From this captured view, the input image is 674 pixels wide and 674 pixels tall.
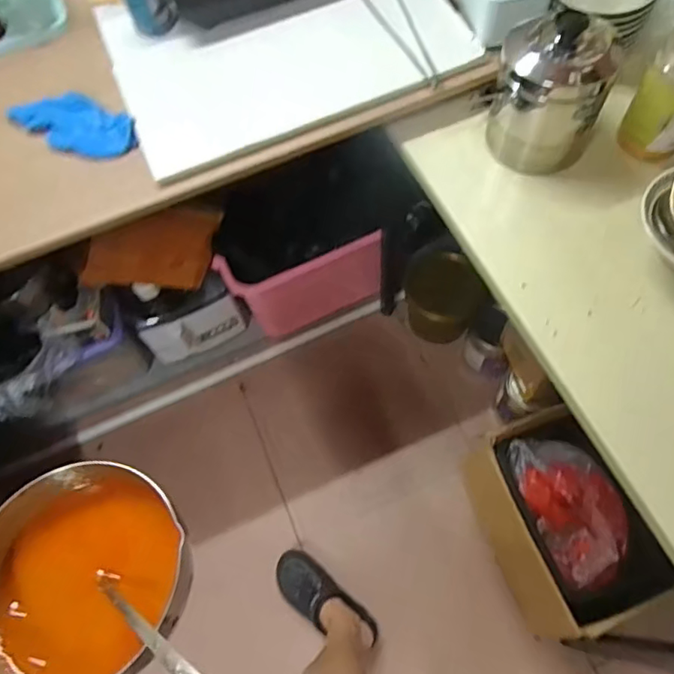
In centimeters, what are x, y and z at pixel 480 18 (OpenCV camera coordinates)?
(23.1, -51.0, 88.0)

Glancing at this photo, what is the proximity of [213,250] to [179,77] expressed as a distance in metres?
0.443

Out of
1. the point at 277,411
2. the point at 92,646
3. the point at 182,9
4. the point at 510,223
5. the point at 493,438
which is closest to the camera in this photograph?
the point at 92,646

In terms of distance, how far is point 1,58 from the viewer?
3.216 ft

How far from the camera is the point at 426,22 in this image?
92.3 cm

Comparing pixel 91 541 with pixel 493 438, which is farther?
pixel 493 438

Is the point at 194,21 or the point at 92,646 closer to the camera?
the point at 92,646

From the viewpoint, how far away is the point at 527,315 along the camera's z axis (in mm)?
754

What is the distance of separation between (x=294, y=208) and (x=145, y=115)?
51.5cm

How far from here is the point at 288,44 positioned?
0.956 meters

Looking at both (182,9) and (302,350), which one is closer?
(182,9)

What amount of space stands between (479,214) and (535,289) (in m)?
0.150

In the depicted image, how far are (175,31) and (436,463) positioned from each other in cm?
109.8

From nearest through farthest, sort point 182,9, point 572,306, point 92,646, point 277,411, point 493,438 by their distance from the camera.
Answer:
point 92,646
point 572,306
point 182,9
point 493,438
point 277,411

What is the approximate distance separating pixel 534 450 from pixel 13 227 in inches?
49.62

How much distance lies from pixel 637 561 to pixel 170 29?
1249 millimetres

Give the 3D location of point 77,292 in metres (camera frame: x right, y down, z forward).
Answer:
(-0.601, -0.104, 1.285)

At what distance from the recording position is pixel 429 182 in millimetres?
850

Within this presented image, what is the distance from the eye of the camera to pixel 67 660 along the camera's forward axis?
1.756 ft

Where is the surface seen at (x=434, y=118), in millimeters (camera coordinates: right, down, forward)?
(162, -362, 912)

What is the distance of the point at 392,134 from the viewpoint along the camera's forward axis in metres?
0.923

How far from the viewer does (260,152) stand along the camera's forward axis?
33.11 inches

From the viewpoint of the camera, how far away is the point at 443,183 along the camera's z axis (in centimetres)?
85.5
